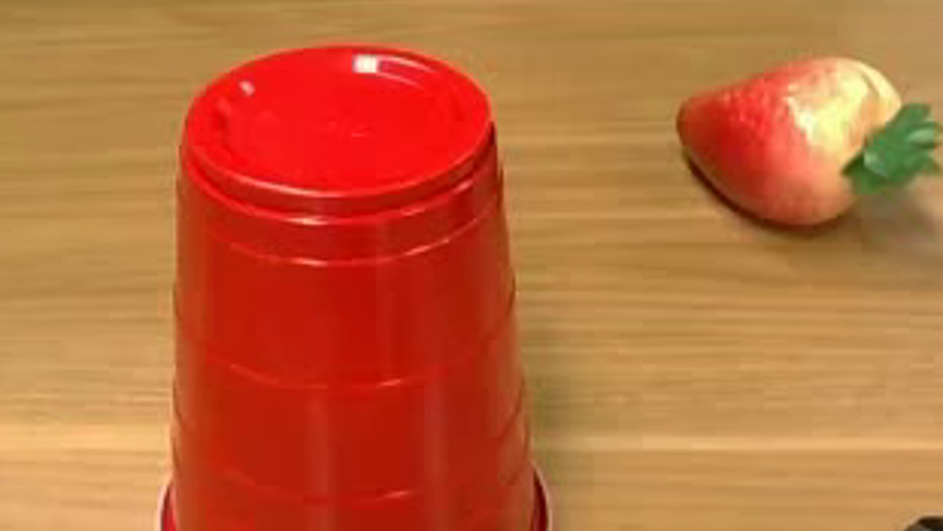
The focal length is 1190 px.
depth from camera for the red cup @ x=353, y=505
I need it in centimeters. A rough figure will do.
roughly 24 centimeters
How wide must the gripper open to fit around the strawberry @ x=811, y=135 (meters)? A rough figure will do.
roughly 0.07 meters
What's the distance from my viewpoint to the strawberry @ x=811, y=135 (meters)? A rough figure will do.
roughly 0.37 meters
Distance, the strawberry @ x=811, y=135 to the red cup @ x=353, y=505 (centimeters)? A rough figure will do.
roughly 21 centimeters
